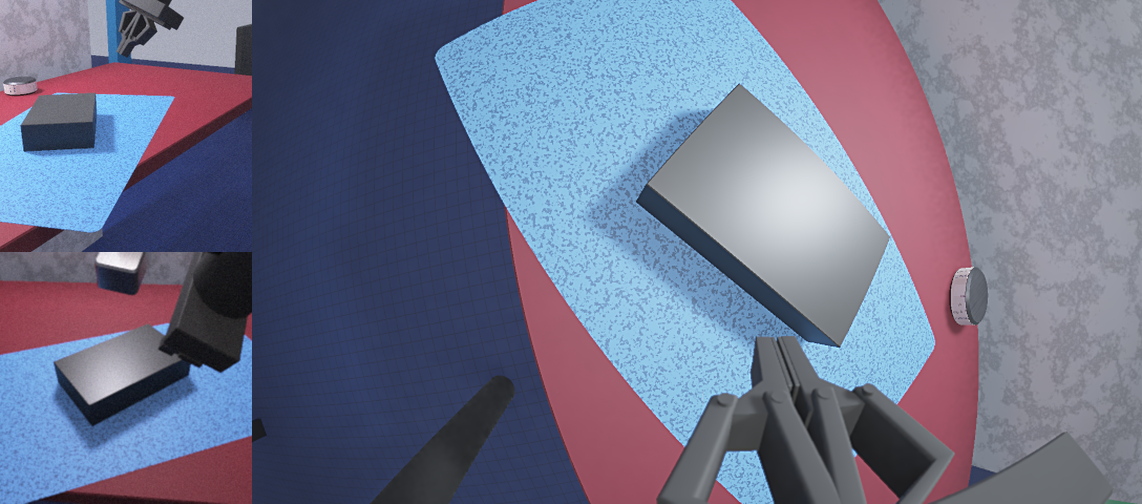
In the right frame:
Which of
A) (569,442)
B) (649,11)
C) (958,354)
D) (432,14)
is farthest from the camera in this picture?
(432,14)

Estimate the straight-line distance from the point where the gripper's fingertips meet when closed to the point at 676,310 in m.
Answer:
0.143

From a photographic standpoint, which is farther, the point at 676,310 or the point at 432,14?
the point at 432,14

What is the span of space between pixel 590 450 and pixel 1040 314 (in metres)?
0.714

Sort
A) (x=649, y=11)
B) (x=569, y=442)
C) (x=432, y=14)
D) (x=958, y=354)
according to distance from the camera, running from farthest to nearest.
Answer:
1. (x=432, y=14)
2. (x=958, y=354)
3. (x=649, y=11)
4. (x=569, y=442)

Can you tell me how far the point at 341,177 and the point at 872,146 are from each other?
61.04 inches

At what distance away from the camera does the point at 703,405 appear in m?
0.256

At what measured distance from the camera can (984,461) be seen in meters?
0.461

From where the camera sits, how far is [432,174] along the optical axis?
839 millimetres

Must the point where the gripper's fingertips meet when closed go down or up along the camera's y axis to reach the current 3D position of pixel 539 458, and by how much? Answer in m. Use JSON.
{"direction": "down", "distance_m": 0.624}

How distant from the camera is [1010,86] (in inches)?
13.49

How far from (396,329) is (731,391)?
43.66 inches

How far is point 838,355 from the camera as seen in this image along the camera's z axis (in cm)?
30.5

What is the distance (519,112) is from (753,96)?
0.192 metres

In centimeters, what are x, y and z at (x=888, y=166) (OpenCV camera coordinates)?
(23.8, -10.6, 36.2)

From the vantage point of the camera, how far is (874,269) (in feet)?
0.885

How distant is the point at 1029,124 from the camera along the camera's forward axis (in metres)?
0.335

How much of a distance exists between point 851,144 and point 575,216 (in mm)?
302

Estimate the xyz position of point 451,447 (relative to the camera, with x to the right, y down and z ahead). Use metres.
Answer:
(-0.419, 0.332, 0.395)

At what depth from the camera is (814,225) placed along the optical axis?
0.825 ft

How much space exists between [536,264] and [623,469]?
0.177 meters

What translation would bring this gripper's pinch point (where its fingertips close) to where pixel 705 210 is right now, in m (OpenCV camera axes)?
(-0.024, -0.068, 0.101)

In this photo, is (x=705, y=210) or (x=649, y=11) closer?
(x=705, y=210)

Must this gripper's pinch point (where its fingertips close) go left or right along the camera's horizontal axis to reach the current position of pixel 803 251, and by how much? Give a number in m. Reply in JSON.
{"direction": "right", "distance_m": 0.051}

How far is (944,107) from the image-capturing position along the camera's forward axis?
1.613 feet

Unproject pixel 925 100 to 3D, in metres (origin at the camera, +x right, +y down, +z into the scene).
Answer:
(0.376, -0.250, 0.425)

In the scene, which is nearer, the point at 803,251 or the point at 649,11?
the point at 803,251
